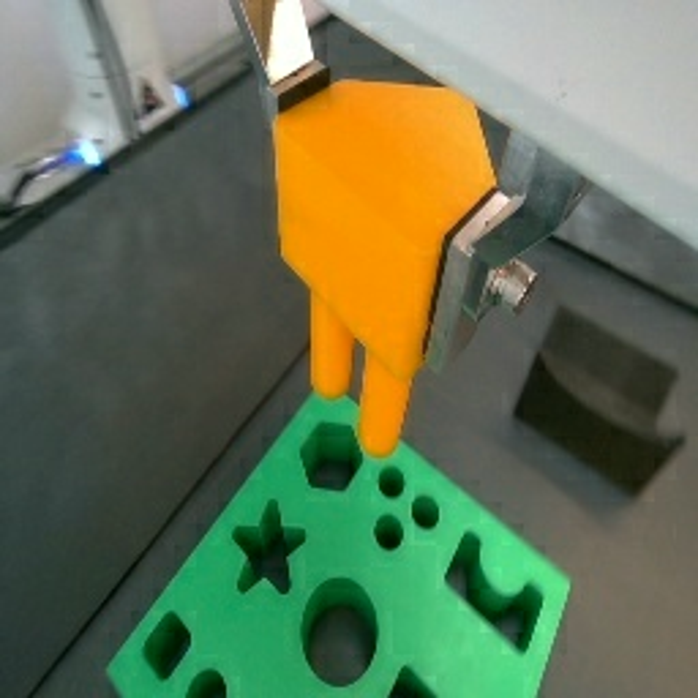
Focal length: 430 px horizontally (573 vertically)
Q: Find the distance between the surface at 666,606 and the camera. Use centimetres. Reply in plain English.
A: From where the picture was taken, the surface at 666,606 is about 34.1cm away.
Q: Is the surface at 219,230 located more distant from the camera compared to the surface at 500,88?
A: Yes.
Q: Please tell me whether the surface at 328,214 or the surface at 216,61 is farther from the camera. Reply in plain English.
A: Measured from the camera, the farther of the surface at 328,214 and the surface at 216,61 is the surface at 216,61.
Q: How far from the camera would you say the surface at 456,143 is (centimetres)? Reply in plain English.
A: The camera depth at the surface at 456,143 is 13.9cm.
Q: How much distance separates the camera from the surface at 628,639 (centimetres)? Reply in plain English.
A: By my estimate, the surface at 628,639 is 33.0cm from the camera.
